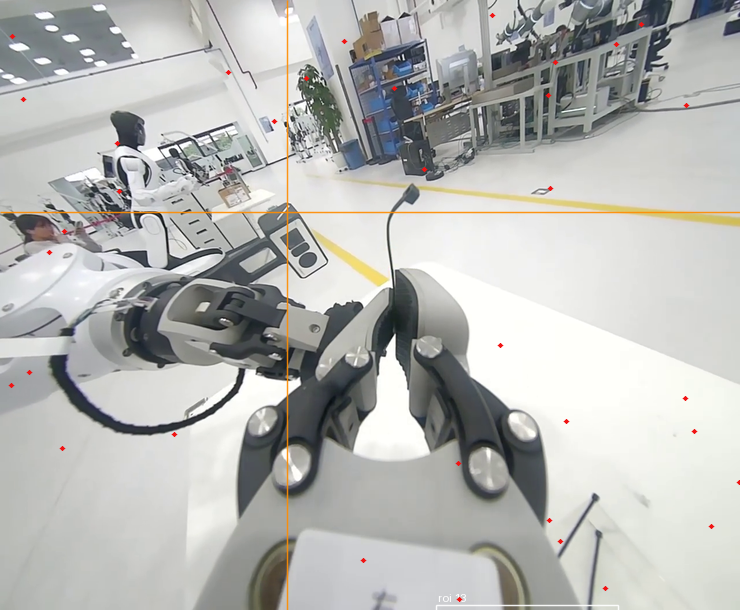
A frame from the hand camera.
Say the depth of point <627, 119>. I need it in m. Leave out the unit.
3.04
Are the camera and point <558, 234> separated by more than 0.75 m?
yes
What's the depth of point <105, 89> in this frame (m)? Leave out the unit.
4.55
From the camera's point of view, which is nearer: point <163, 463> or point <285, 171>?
point <163, 463>
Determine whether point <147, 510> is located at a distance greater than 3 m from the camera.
no
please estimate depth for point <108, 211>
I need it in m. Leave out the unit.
4.23
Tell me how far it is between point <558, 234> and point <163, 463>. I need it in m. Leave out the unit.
2.69
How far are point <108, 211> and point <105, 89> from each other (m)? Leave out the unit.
2.33
